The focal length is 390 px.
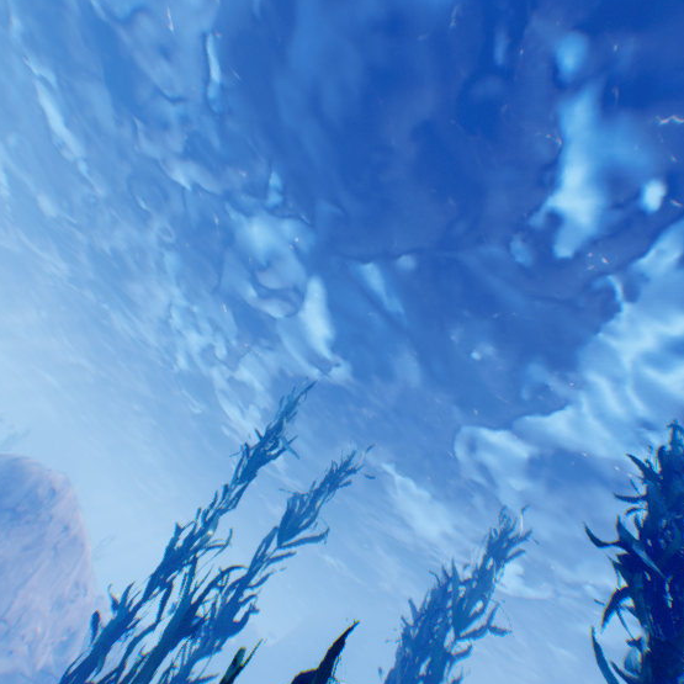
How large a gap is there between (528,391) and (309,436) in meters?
10.4

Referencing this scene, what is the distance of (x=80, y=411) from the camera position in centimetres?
3786

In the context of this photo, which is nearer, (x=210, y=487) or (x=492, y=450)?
(x=492, y=450)

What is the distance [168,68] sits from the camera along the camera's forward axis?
35.1ft

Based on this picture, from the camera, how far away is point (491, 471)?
13133 millimetres

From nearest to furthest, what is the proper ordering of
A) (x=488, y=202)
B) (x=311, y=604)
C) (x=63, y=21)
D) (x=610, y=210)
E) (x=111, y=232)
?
(x=610, y=210) < (x=488, y=202) < (x=63, y=21) < (x=111, y=232) < (x=311, y=604)

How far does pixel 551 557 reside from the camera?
14068 mm

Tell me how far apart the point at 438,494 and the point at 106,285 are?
18505 mm

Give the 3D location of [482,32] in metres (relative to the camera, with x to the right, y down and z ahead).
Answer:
(2.47, -5.42, 6.87)

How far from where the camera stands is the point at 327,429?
17.0 meters

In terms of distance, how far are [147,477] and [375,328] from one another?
3668 cm

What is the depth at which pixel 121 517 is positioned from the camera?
64.8 meters

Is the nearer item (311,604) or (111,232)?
(111,232)

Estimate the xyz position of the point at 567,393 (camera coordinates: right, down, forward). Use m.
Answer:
(5.79, 1.33, 10.01)

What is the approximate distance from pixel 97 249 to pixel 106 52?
9.16m

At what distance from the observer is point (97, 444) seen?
42357 millimetres

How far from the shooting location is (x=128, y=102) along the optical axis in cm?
1217

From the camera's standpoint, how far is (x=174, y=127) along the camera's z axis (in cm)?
1178

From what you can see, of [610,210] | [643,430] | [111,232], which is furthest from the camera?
[111,232]

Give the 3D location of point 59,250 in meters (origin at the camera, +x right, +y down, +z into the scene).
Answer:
(-14.48, -4.69, 20.50)

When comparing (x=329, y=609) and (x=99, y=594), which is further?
(x=329, y=609)

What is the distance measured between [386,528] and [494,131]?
17683 mm

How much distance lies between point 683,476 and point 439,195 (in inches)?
270
